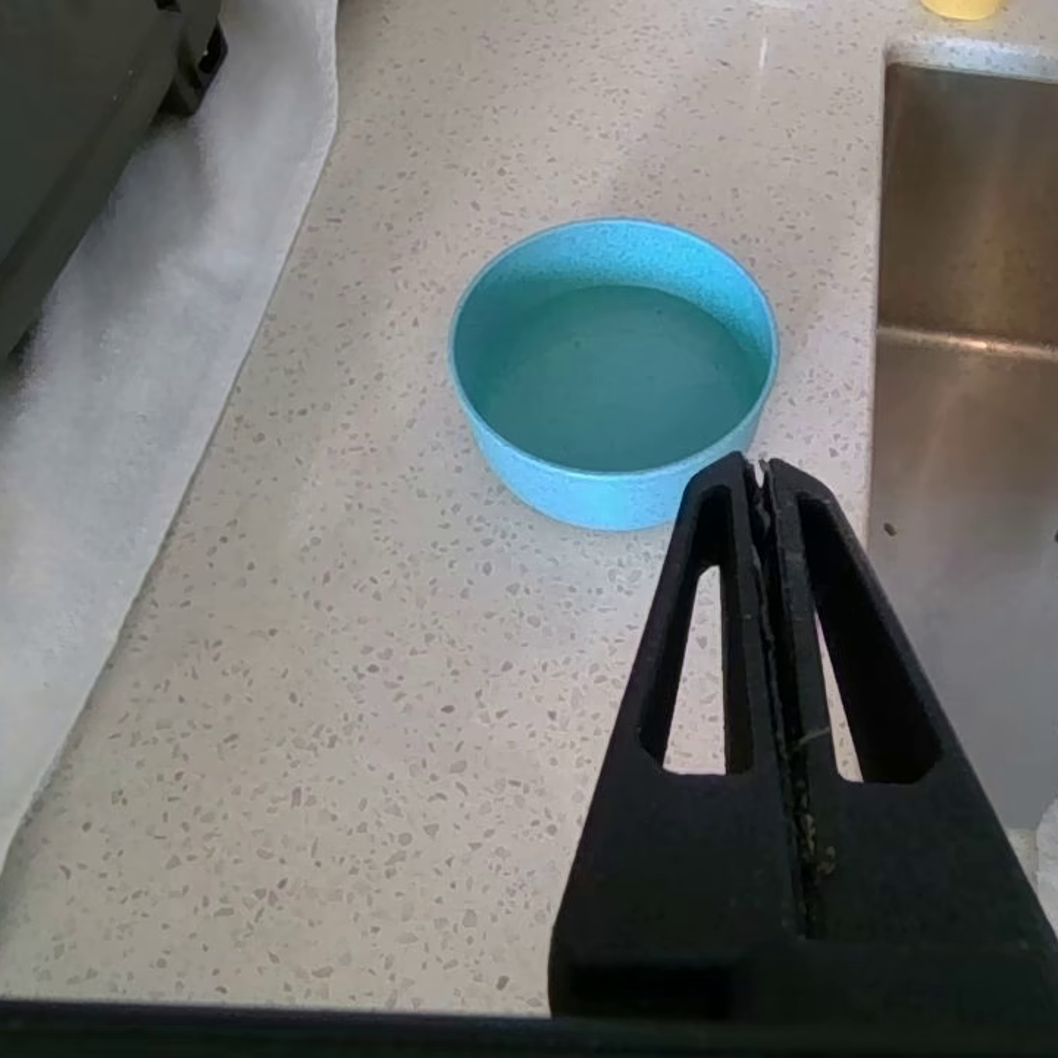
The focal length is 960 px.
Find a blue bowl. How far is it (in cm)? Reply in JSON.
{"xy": [547, 485], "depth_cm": 32.3}
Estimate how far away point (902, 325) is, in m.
0.584
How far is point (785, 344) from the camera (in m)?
0.394
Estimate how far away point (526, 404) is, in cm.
35.9
